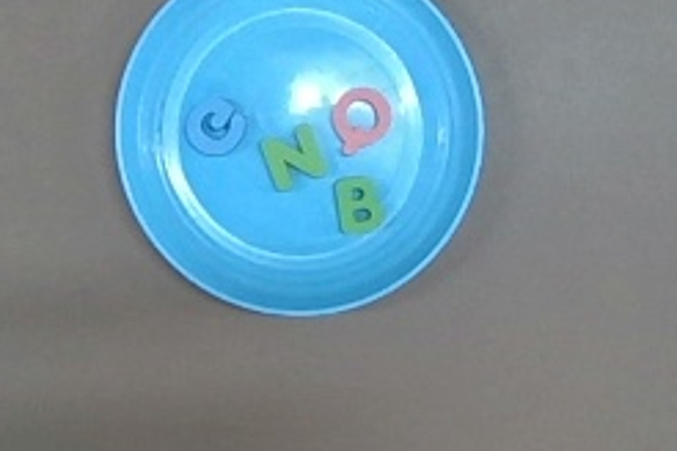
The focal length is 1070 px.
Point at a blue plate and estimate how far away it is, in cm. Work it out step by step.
Pixel: (298, 100)
Edge pixels: (116, 132), (482, 132)
Apparent span = 482 − 116 = 366 px
Physical span ≈ 19.7 cm
Depth = focal length × physical span ÷ apparent span = 1070 × 19.7 ÷ 366 = 57.6 cm
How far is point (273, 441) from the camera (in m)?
0.61
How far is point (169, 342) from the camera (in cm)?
60.7
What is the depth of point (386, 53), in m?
0.58
